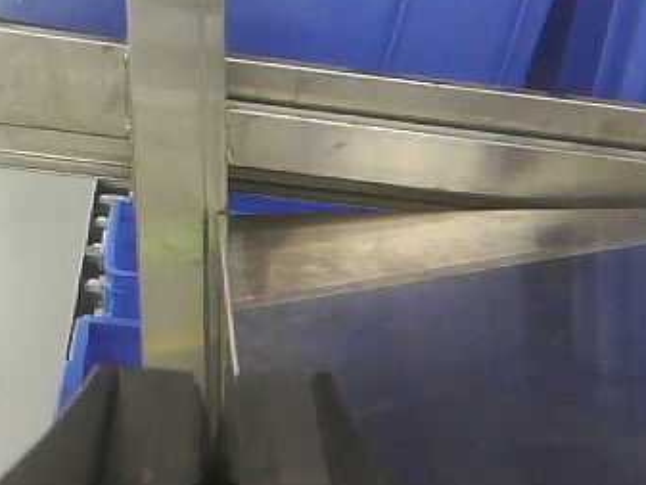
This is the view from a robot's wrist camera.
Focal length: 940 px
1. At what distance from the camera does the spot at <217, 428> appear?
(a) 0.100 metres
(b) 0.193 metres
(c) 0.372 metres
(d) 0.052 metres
(a) 0.100 metres
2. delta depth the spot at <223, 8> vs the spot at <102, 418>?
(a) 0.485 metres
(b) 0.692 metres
(a) 0.485 metres
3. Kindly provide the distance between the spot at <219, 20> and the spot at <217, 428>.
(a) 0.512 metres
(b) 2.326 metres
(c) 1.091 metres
(a) 0.512 metres
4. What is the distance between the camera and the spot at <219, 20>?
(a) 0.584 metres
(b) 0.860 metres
(a) 0.584 metres
